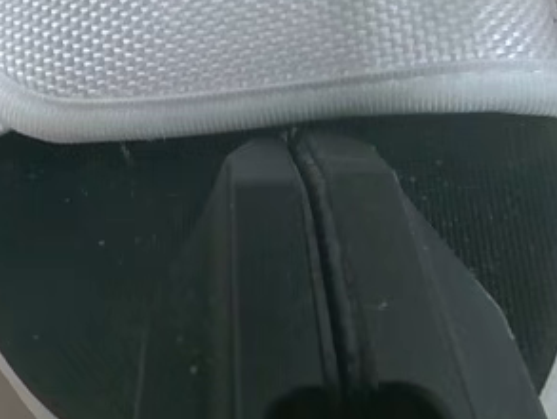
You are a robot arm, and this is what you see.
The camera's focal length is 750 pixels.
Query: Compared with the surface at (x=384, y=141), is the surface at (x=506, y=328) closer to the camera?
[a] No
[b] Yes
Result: b
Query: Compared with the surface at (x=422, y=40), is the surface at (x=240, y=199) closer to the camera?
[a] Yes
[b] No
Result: a
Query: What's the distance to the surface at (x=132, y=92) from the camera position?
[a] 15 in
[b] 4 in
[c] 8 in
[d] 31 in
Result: b
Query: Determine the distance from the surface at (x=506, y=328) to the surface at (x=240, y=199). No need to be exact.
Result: 1 in
